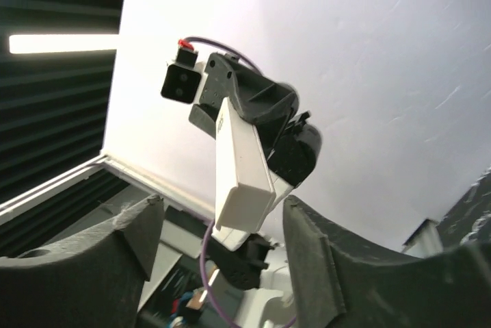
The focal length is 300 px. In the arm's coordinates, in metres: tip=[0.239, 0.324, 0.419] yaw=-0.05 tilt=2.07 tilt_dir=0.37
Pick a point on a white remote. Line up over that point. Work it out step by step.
White remote: pixel (241, 174)
Going straight down, the gripper lands at: (224, 203)
Error right in the picture ~ 0.018 m
Error up in the picture ~ 0.001 m
Picture right, in the arm's axes = (cos(yaw), sin(yaw)) = (cos(-0.05), sin(-0.05)) = (0.999, -0.050)
Picture up, in the arm's axes = (-sin(yaw), cos(yaw)) = (0.050, 0.999)
Move = error right * picture right + error up * picture up = 0.018 * (0.999, -0.050) + 0.001 * (0.050, 0.999) = (0.018, 0.000) m
New position = tip + move = (0.239, 0.324) + (0.018, 0.000) = (0.257, 0.324) m
Distance to move = sqrt(0.018**2 + 0.000**2) = 0.018 m
Lined up to begin with (within 0.02 m)? 0.018 < 0.02, so yes
